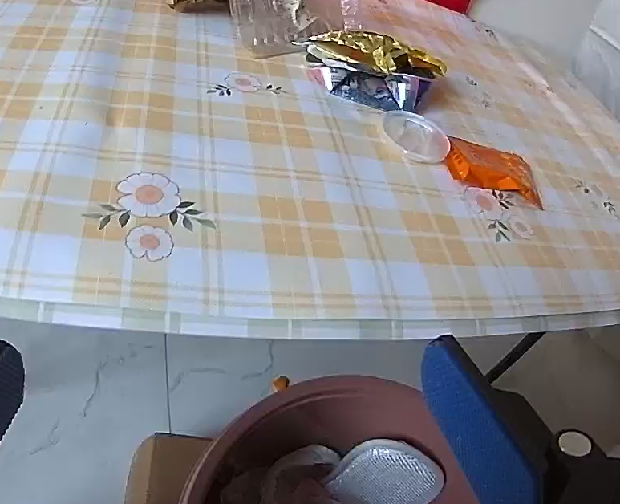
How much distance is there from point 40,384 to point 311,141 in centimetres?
55.6

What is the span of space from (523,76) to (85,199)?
65.4 cm

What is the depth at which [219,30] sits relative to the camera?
459 millimetres

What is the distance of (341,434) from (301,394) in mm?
94

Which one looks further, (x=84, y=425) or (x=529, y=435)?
(x=84, y=425)

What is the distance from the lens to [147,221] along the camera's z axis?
0.273 m

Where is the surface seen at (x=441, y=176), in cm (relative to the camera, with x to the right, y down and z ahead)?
(11.1, -6.0, 40.1)

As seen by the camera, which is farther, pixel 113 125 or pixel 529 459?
pixel 113 125

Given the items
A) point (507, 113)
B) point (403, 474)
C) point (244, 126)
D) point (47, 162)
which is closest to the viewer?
point (47, 162)

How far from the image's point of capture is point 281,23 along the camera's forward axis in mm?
465

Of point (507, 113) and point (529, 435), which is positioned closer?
point (529, 435)

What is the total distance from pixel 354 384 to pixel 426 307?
4.29 inches

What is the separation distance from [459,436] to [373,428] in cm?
33.3

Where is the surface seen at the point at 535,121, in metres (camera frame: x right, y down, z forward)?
(0.289, -0.152, 0.560)

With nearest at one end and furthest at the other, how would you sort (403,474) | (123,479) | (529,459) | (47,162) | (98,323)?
(529,459) < (98,323) < (47,162) < (403,474) < (123,479)

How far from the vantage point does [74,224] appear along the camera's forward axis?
25.3cm

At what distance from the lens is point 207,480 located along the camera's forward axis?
28.8 centimetres

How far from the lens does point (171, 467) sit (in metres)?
0.518

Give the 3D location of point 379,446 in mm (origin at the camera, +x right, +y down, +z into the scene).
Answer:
(63, 163, 392)

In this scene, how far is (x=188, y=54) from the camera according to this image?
0.410 m

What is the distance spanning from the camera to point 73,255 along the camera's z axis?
24.0 cm

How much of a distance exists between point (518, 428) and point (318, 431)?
13.91 inches

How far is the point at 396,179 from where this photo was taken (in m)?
0.376
